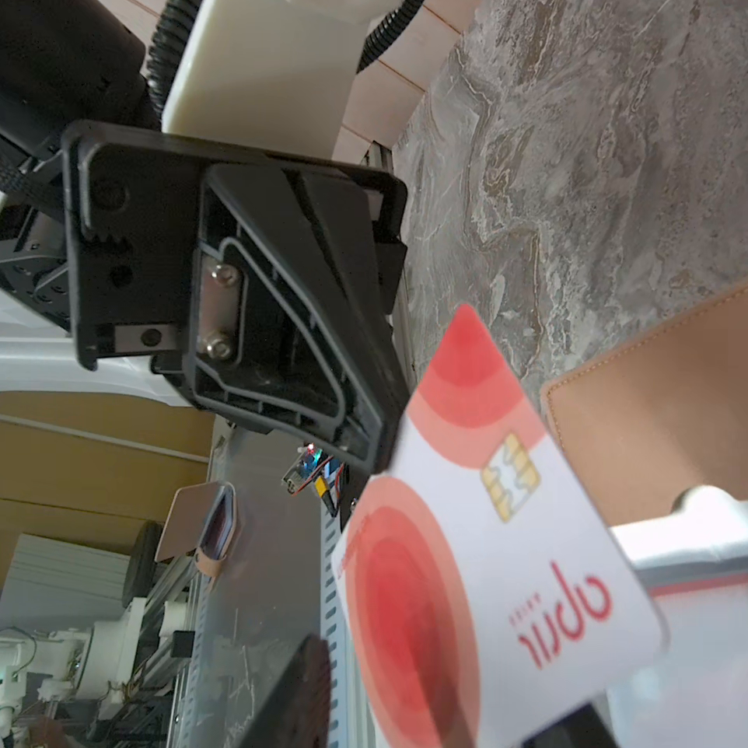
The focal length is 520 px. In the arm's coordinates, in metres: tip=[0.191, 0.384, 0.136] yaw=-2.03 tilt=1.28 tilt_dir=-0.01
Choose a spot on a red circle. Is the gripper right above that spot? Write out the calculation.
Red circle: at (416, 630)
Going straight down, the gripper lands at: (433, 662)
Error right in the image ≈ -0.004 m
Error up in the image ≈ 0.006 m
Image right, in the arm's axes = (cos(yaw), sin(yaw)) = (cos(-2.03), sin(-2.03)) = (-0.443, -0.896)
Image up, in the arm's axes = (-sin(yaw), cos(yaw)) = (0.896, -0.443)
Move = error right · image right + error up · image up = -0.004 · (-0.443, -0.896) + 0.006 · (0.896, -0.443) = (0.007, 0.001) m
Goal = tip + move = (0.191, 0.384) + (0.007, 0.001) = (0.198, 0.385) m
Distance to move = √(0.007² + 0.001²) = 0.007 m
Lined up (within 0.02 m)? 0.007 < 0.02, so yes
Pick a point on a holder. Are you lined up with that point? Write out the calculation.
Holder: at (718, 390)
Going straight down, the gripper lands at: (433, 662)
Error right in the image ≈ 0.023 m
Error up in the image ≈ 0.075 m
Image right, in the arm's axes = (cos(yaw), sin(yaw)) = (cos(-2.03), sin(-2.03)) = (-0.443, -0.896)
Image up, in the arm's axes = (-sin(yaw), cos(yaw)) = (0.896, -0.443)
Move = error right · image right + error up · image up = 0.023 · (-0.443, -0.896) + 0.075 · (0.896, -0.443) = (0.057, -0.054) m
Goal = tip + move = (0.191, 0.384) + (0.057, -0.054) = (0.248, 0.330) m
Distance to move = √(0.057² + (-0.054)²) = 0.079 m
Lined up (within 0.02 m)? 0.079 ≥ 0.02, so no
